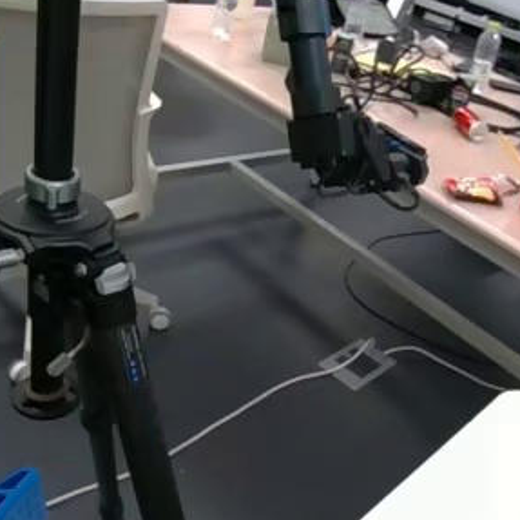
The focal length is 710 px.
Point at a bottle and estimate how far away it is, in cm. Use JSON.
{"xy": [486, 55], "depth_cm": 215.6}
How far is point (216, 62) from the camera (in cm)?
190.4
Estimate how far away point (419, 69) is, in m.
2.019
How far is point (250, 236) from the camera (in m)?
2.707
